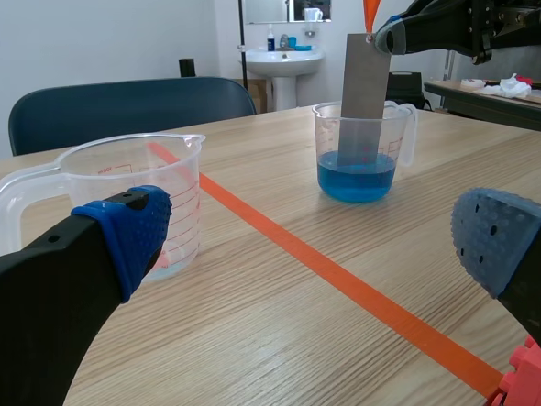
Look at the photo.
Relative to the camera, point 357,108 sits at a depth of 35.4cm.
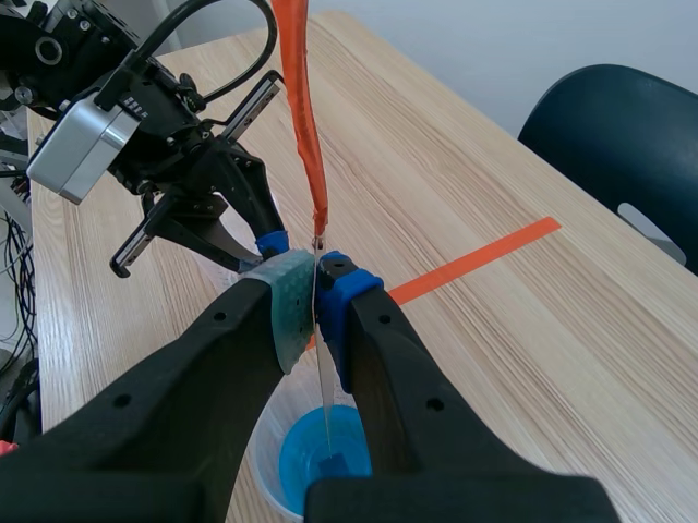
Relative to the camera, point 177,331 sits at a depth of 41.4cm.
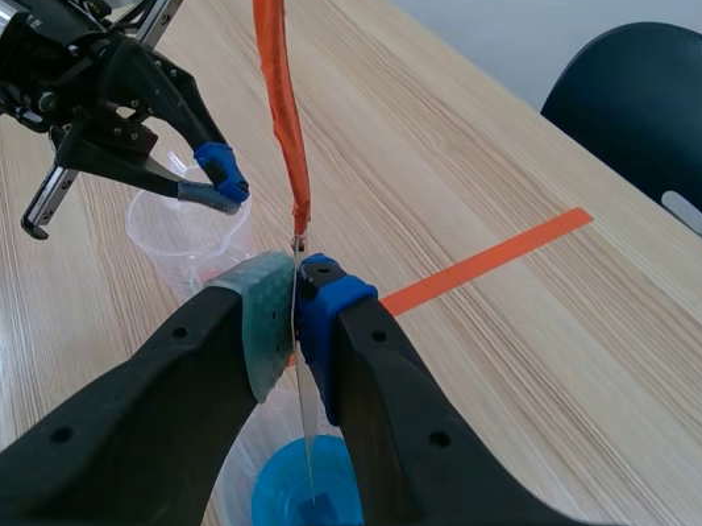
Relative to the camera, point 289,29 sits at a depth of 70.5cm.
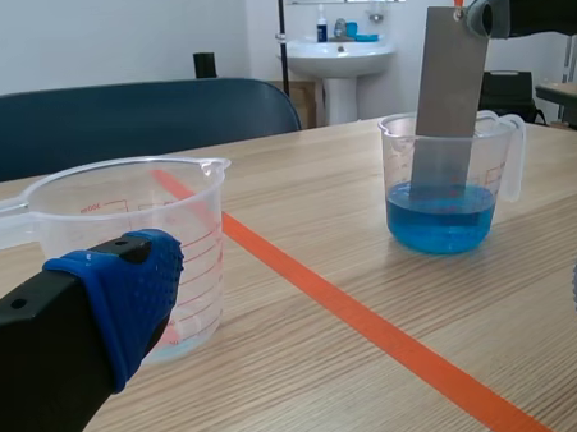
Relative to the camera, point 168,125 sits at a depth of 73.0cm.
